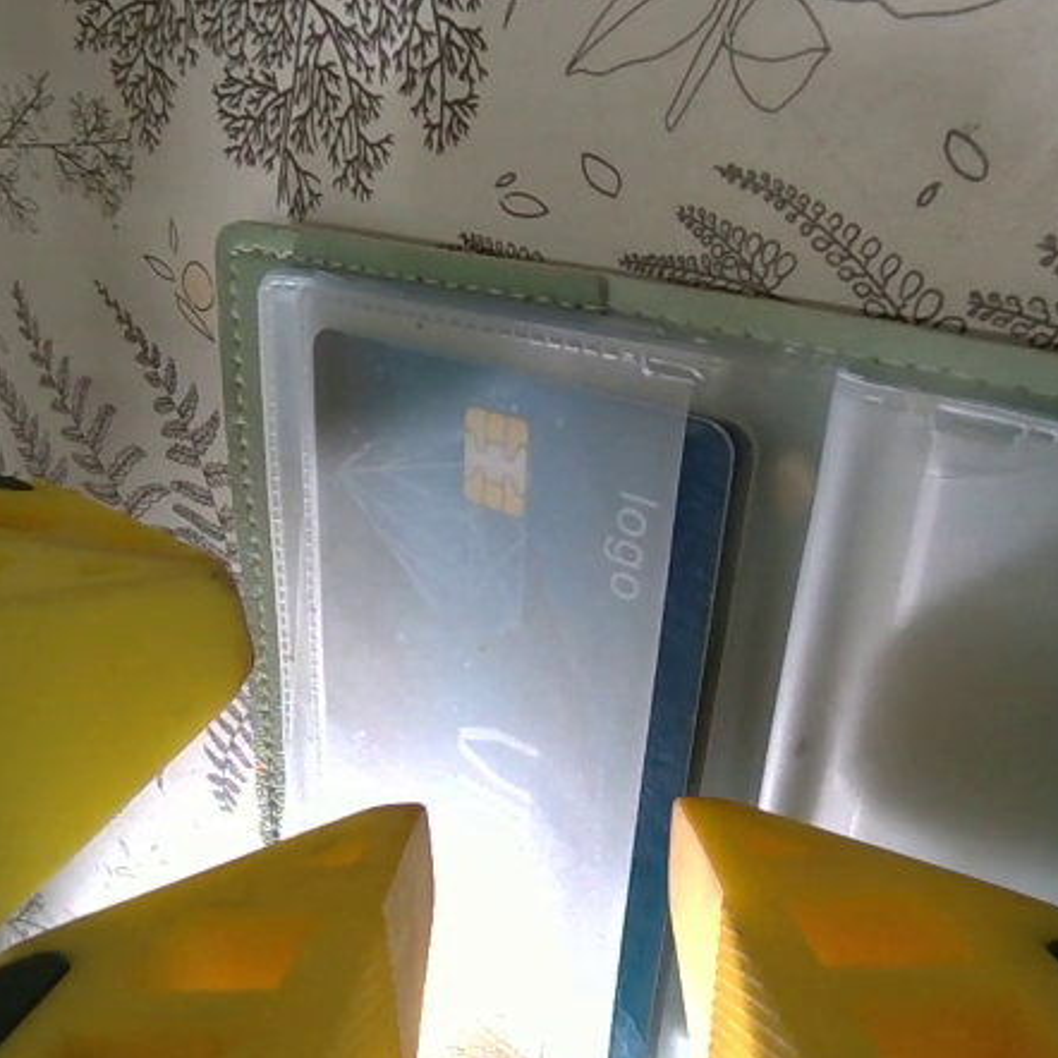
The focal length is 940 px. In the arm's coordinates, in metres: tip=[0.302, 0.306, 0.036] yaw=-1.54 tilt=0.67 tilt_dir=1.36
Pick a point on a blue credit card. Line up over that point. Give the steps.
Blue credit card: at (520, 599)
Going straight down, the gripper lands at: (659, 751)
Gap right in the image ≈ -0.020 m
Gap up in the image ≈ 0.015 m
Image right, in the arm's axes = (cos(yaw), sin(yaw)) = (cos(-1.54), sin(-1.54)) = (0.031, -1.000)
Image up, in the arm's axes = (-sin(yaw), cos(yaw)) = (1.000, 0.031)
Move = gap right * image right + gap up * image up = -0.020 * (0.031, -1.000) + 0.015 * (1.000, 0.031) = (0.014, 0.020) m
New position = tip + move = (0.302, 0.306) + (0.014, 0.020) = (0.316, 0.326) m
Length of the move = sqrt(0.014^2 + 0.020^2) = 0.024 m
Already lined up (within 0.02 m)? 0.024 >= 0.02, so no
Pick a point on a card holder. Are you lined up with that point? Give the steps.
Card holder: at (968, 628)
Going straight down, the gripper lands at: (659, 751)
Gap right in the image ≈ 0.032 m
Gap up in the image ≈ 0.024 m
Image right, in the arm's axes = (cos(yaw), sin(yaw)) = (cos(-1.54), sin(-1.54)) = (0.031, -1.000)
Image up, in the arm's axes = (-sin(yaw), cos(yaw)) = (1.000, 0.031)
Move = gap right * image right + gap up * image up = 0.032 * (0.031, -1.000) + 0.024 * (1.000, 0.031) = (0.025, -0.031) m
New position = tip + move = (0.302, 0.306) + (0.025, -0.031) = (0.327, 0.275) m
Length of the move = sqrt(0.025^2 + (-0.031)^2) = 0.040 m
Lined up (within 0.02 m)? 0.040 >= 0.02, so no
